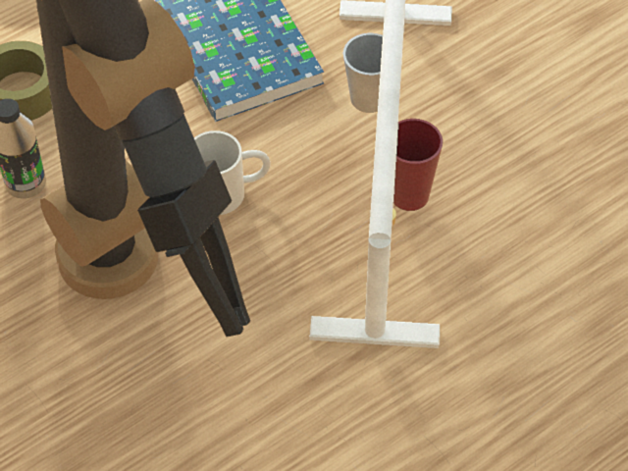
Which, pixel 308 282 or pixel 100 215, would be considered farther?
pixel 308 282

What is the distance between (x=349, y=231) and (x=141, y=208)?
18.25 inches

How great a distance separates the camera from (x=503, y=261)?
2.030m

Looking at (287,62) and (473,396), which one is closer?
(473,396)

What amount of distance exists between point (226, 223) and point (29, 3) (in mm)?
493

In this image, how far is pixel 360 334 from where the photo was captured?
6.410ft

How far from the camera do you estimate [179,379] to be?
1.931m

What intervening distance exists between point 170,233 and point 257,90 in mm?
549

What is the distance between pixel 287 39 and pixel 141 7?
601 millimetres

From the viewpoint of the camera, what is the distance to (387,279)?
1852 mm

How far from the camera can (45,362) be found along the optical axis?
1.946 m

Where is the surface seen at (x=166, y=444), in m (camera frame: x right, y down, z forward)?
(-0.176, 0.249, 1.880)

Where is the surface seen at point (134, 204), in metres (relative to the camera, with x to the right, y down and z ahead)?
(-0.217, -0.038, 1.918)

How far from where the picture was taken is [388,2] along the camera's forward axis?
6.549 feet

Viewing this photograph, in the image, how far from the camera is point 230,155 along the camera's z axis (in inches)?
81.54

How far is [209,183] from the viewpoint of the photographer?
1.704 m

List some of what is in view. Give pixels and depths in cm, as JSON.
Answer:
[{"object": "cup", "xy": [415, 163], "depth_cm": 193.1}]

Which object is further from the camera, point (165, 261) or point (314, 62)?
point (314, 62)
